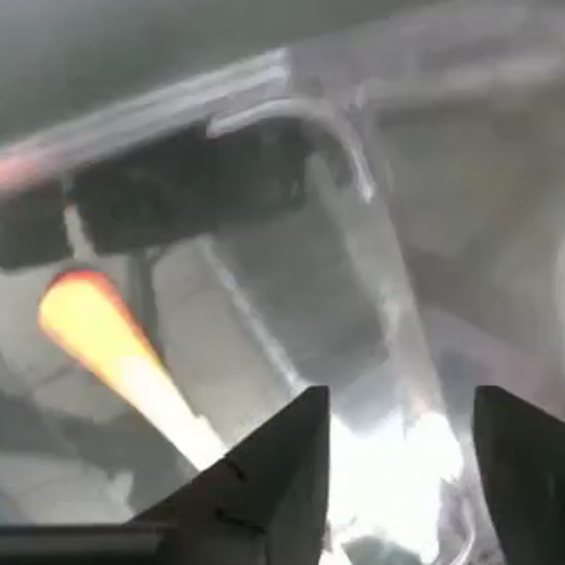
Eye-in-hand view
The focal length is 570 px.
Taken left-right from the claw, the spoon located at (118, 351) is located 0.086 meters left.
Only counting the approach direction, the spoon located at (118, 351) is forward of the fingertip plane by 0.072 meters.
